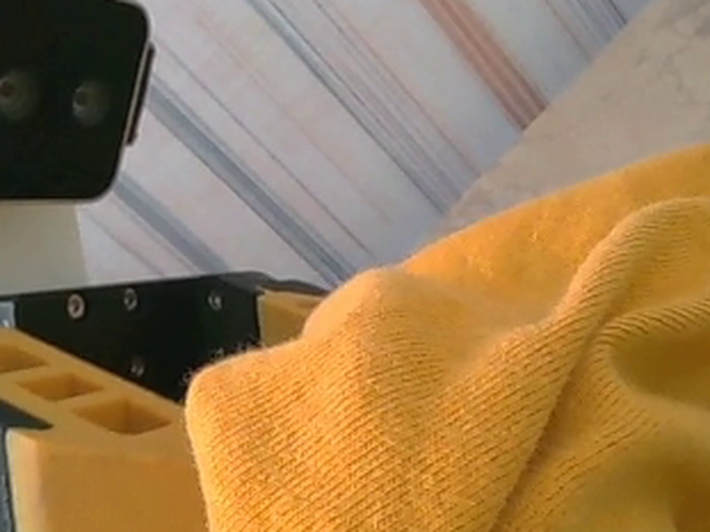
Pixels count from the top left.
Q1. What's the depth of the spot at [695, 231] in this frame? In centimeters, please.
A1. It's 8.2cm away.

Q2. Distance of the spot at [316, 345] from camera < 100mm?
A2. yep

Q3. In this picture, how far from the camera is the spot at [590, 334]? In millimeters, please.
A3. The depth is 74mm.

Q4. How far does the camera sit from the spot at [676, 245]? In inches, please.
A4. Around 3.2in.

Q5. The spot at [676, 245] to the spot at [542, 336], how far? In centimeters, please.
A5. Estimated: 1.9cm.

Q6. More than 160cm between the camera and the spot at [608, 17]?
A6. nope

